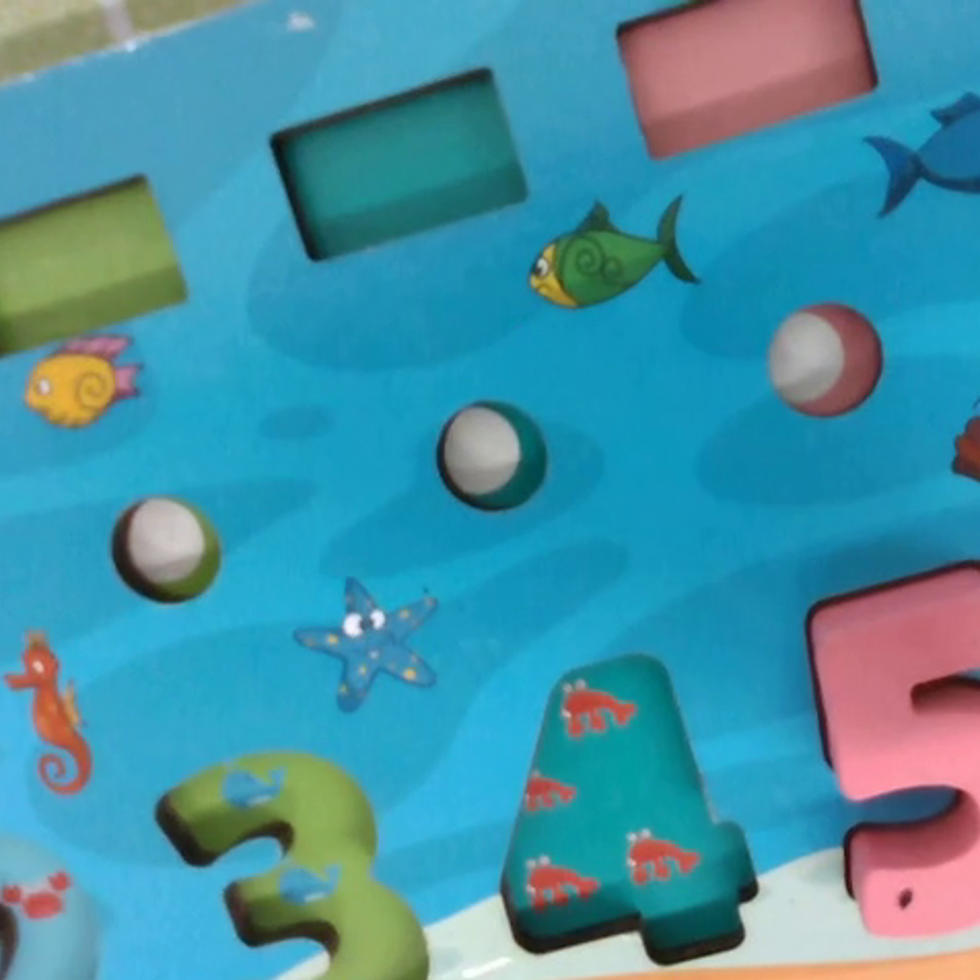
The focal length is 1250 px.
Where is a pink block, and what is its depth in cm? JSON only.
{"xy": [911, 725], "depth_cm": 13.8}
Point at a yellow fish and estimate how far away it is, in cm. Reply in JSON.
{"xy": [77, 381], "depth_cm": 14.3}
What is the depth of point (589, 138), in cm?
13.7
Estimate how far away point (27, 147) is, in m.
0.14
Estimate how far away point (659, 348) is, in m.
0.14
